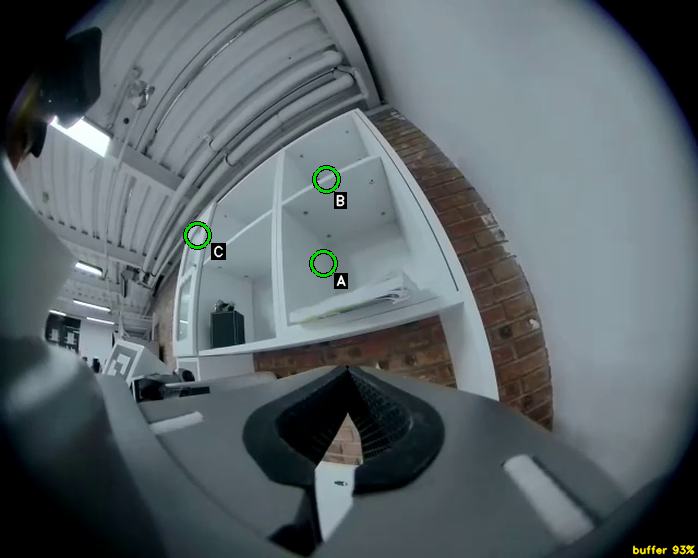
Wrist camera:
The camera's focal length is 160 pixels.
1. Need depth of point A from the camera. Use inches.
20.1 in
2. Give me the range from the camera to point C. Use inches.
23.3 in
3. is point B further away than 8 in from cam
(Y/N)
Y
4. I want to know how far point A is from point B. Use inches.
9.7 in
